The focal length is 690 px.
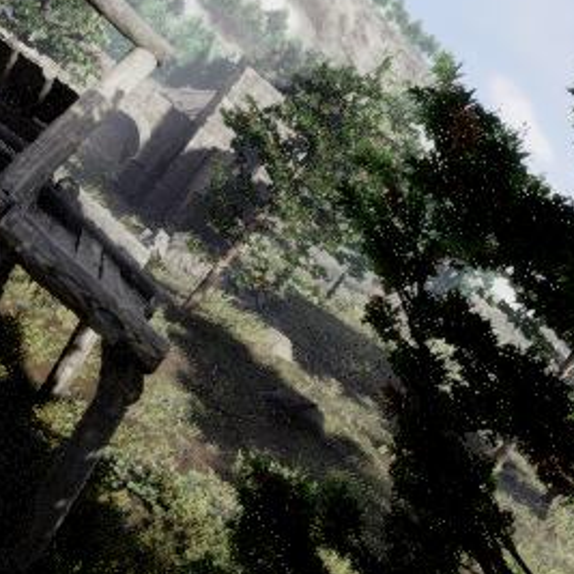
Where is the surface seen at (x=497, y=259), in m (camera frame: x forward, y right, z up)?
(5.94, 1.81, 0.27)

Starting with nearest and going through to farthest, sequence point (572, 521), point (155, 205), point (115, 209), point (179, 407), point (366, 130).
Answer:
point (179, 407) → point (366, 130) → point (572, 521) → point (115, 209) → point (155, 205)

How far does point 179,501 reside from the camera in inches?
487

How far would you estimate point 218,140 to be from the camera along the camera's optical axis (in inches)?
1452

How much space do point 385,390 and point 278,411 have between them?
530 inches

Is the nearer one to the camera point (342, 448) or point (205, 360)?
point (205, 360)

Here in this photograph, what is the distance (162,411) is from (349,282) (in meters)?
38.2

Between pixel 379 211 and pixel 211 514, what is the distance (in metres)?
9.42

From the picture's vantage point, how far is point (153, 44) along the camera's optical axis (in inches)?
446

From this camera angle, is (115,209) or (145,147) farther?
(145,147)

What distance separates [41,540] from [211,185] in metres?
12.2

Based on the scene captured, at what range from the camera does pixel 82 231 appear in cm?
963

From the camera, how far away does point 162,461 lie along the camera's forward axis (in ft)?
43.8

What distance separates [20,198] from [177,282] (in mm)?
16851

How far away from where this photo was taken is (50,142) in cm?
855

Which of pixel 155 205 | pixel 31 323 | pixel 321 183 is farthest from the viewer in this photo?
pixel 155 205

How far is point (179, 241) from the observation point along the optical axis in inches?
1127

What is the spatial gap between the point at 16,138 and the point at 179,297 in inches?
446

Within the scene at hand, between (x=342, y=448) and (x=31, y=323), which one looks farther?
(x=342, y=448)

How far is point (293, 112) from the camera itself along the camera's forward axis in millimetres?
18398

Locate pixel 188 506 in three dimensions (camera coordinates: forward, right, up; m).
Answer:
(12.31, -1.66, -3.55)

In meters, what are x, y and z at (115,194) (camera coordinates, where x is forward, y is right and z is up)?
(34.88, -8.80, 4.86)

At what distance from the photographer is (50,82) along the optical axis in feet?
45.0
